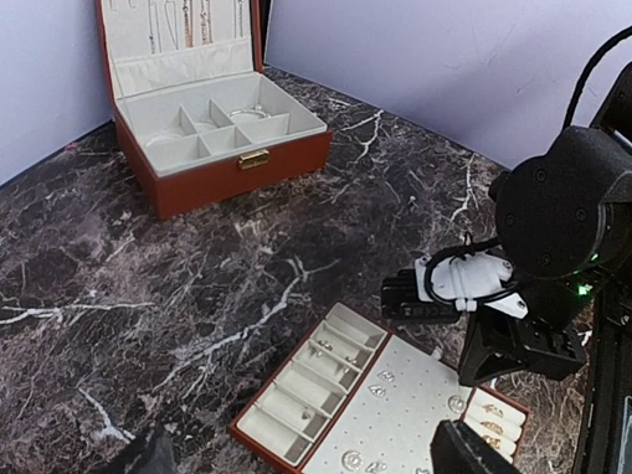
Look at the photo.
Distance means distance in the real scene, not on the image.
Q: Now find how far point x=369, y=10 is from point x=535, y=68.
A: I get 31.0 centimetres.
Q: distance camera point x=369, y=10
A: Close to 68.9 centimetres.
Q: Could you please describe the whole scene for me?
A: An open reddish-brown jewelry box with pale compartments sits on a dark, veined surface, with chains hanging inside its lid. Nearer the camera is a matching tray holding rings, earrings and other small pieces of jewelry. A black robotic arm with a gripper reaches in from the right.
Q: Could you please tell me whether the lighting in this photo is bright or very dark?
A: Fairly bright and even
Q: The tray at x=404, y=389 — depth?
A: It's roughly 33.2 centimetres from the lens.
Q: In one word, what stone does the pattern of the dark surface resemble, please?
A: Marble
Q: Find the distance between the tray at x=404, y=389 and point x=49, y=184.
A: approx 46.3 centimetres
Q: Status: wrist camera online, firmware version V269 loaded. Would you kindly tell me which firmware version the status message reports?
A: Version V269
